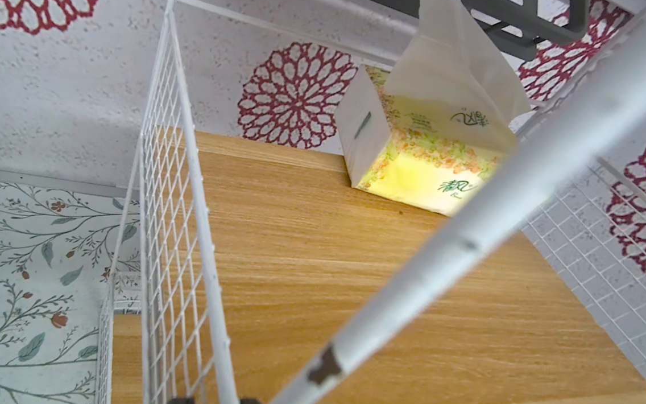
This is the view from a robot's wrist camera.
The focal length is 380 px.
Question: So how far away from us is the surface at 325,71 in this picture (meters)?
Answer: 0.51 meters

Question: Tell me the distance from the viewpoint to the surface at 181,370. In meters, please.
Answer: 0.12 meters

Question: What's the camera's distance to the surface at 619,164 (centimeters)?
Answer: 72 centimeters

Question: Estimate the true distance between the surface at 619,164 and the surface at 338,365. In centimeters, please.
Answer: 79 centimeters

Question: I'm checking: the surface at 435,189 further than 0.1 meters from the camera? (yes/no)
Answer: yes

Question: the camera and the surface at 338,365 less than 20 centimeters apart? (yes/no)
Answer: yes

